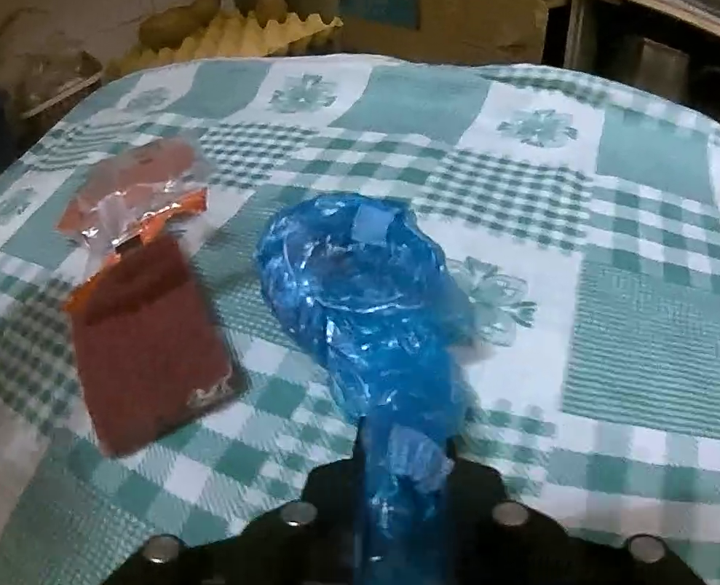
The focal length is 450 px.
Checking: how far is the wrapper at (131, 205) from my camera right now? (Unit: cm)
Roughly 15.2 cm
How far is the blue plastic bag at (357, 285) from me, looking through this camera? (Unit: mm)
Roughly 129 mm
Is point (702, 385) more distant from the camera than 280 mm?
No
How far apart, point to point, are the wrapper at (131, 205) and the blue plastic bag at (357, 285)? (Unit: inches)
Roughly 3.7 in
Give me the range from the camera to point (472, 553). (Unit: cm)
Roughly 6.9 cm
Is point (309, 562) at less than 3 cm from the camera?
No
